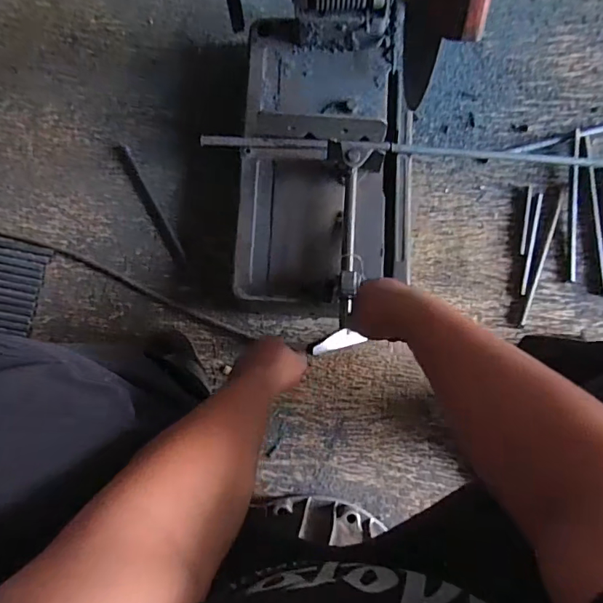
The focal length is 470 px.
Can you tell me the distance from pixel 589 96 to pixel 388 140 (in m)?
0.360

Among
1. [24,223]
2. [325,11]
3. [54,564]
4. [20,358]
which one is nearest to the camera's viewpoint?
[54,564]

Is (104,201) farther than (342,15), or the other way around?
(104,201)

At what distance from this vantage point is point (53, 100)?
781mm

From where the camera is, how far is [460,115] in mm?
776

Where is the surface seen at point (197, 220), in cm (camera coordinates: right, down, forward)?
(-16.1, -12.4, 73.7)

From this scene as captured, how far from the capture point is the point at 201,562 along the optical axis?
267 millimetres

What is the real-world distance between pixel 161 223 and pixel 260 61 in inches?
11.28

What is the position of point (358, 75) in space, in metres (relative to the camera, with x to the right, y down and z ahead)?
(0.085, -0.337, 0.721)

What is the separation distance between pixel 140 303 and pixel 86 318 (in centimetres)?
8.5

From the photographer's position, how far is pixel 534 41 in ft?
2.615

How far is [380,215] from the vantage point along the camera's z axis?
0.678 m

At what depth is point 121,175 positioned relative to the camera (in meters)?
0.770

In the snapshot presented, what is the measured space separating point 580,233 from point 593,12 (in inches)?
15.20

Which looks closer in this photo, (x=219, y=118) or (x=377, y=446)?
(x=377, y=446)

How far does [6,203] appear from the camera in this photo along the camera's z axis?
754 mm

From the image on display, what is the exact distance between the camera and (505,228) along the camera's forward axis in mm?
744

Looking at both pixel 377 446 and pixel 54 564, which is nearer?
pixel 54 564

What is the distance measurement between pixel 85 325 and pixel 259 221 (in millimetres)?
315

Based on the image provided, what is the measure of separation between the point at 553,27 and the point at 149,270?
77.4 centimetres

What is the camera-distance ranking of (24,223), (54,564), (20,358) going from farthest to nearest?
(24,223)
(20,358)
(54,564)

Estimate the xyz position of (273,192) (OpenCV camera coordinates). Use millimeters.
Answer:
(-41, -157, 691)

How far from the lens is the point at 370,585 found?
25.4 centimetres
